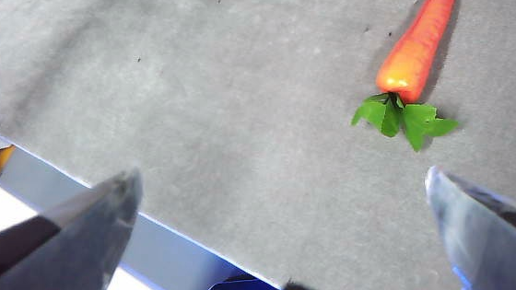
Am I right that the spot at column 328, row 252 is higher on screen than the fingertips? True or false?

False

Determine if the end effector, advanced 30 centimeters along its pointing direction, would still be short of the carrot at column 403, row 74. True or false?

False

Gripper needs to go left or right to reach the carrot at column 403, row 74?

Right

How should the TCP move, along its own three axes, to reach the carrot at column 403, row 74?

Right by 9.7 centimeters, down by 3.5 centimeters, forward by 21.9 centimeters

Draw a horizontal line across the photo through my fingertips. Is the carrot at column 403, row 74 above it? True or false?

True

